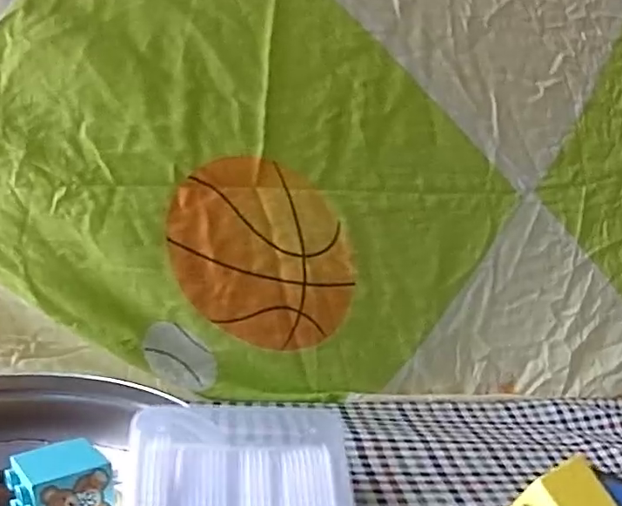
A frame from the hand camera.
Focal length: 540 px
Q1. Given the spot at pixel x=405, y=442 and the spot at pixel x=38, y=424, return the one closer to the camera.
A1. Should be the spot at pixel x=38, y=424.

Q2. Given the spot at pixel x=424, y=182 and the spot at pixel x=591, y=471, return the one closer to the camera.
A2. Should be the spot at pixel x=591, y=471.

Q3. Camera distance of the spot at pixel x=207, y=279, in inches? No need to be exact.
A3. I'd say 16 inches.

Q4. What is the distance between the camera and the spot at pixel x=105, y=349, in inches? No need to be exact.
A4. 17 inches from the camera.

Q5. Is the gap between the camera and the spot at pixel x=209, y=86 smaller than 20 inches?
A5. yes

